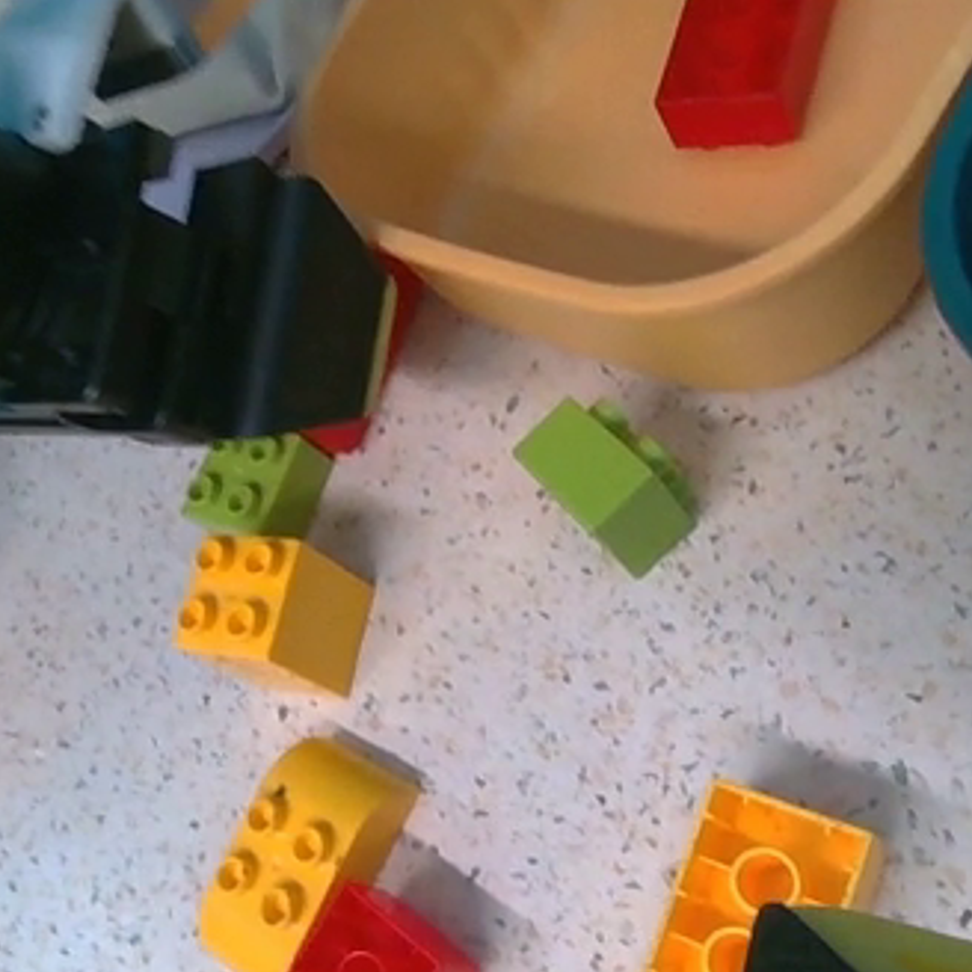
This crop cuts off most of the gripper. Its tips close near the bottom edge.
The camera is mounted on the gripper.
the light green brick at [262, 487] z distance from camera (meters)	0.328
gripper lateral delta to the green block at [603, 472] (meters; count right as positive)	0.055
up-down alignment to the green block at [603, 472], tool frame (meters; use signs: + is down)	0.029
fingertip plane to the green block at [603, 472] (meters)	0.170
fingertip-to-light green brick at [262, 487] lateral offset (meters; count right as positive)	-0.027
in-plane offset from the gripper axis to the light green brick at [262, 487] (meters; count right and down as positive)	[-0.027, 0.061]
